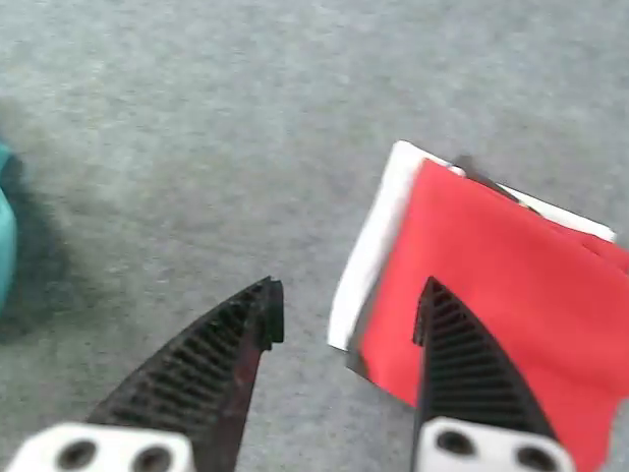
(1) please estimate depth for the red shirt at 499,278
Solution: Its depth is about 275 mm.
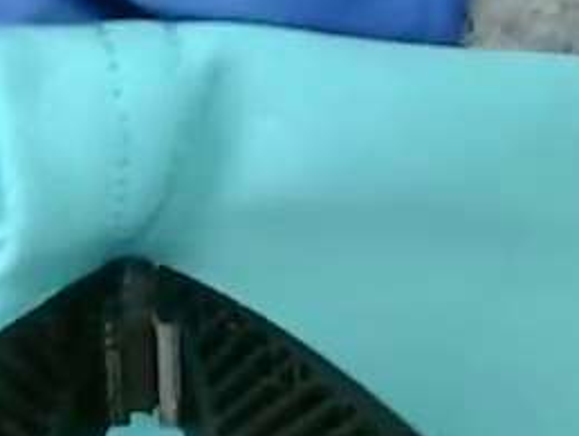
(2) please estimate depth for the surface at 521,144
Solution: Its depth is about 126 mm.
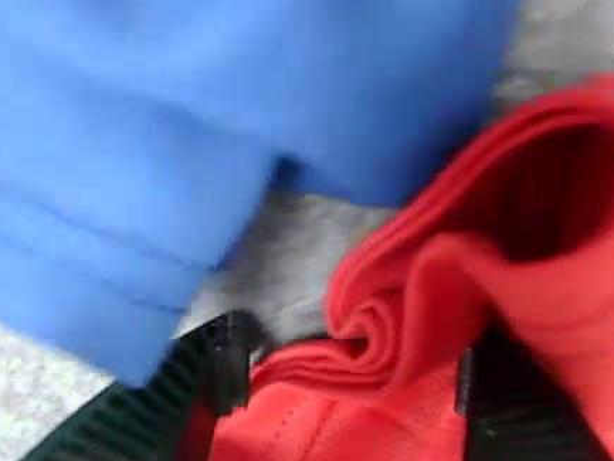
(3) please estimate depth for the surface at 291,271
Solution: Its depth is about 113 mm.
